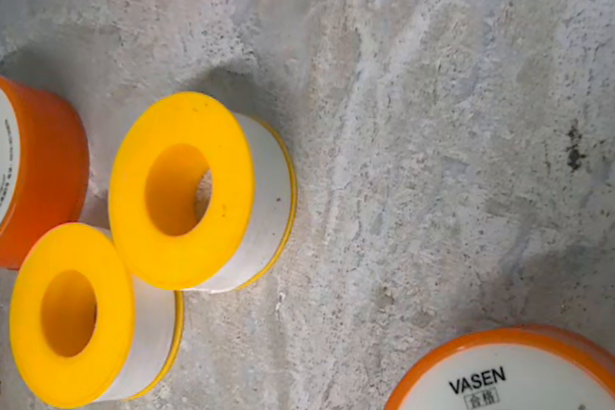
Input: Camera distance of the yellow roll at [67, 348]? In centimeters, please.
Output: around 21.5 centimeters
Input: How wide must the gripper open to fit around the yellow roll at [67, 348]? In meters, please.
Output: around 0.060 meters
